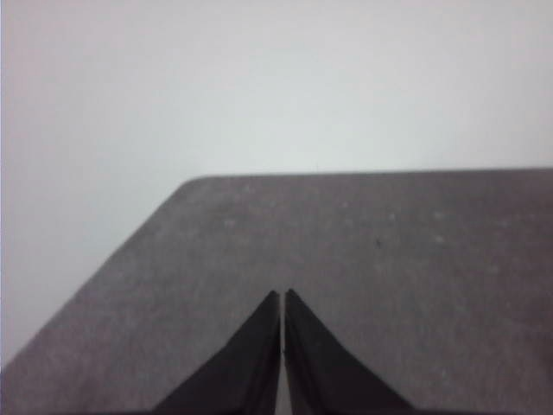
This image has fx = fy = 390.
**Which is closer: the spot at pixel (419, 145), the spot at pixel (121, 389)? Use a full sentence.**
Checking the spot at pixel (419, 145) against the spot at pixel (121, 389), the one with less depth is the spot at pixel (121, 389).

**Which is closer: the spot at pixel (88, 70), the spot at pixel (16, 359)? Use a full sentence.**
Checking the spot at pixel (88, 70) against the spot at pixel (16, 359), the one with less depth is the spot at pixel (16, 359).

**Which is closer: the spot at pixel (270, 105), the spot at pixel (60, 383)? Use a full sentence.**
Checking the spot at pixel (270, 105) against the spot at pixel (60, 383), the one with less depth is the spot at pixel (60, 383).

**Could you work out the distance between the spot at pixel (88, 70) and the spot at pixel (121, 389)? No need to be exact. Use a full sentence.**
A straight line from the spot at pixel (88, 70) to the spot at pixel (121, 389) would be 596 mm long.

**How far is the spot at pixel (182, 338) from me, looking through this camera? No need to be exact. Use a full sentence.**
The distance from the camera to the spot at pixel (182, 338) comes out to 358 mm.

